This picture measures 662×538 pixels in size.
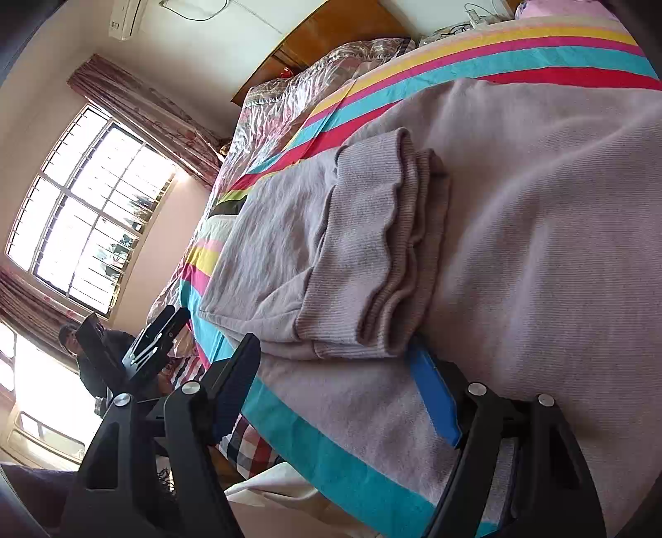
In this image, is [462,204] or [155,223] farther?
[155,223]

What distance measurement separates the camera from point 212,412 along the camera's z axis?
6.9 cm

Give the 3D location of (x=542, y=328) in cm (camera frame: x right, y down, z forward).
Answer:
(8.2, 2.2, 7.3)

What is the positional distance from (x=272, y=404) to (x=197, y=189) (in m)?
2.43

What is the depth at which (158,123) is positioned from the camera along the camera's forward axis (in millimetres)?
1571

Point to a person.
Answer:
[89, 355]

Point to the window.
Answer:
(91, 206)

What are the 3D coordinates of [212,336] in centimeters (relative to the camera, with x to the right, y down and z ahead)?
(-17.2, 9.0, 33.0)

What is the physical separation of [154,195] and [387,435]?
2639mm

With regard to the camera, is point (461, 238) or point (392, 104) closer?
point (461, 238)

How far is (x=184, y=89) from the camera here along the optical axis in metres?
1.65

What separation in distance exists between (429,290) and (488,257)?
0.03 meters

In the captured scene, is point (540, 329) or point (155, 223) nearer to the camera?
point (540, 329)

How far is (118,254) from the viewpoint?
5.812 ft

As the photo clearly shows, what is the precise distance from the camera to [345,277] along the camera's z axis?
134 millimetres

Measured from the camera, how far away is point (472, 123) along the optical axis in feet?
0.44

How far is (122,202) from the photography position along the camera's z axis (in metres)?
1.71

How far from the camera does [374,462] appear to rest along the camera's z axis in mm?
100

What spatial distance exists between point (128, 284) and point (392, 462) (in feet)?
8.03
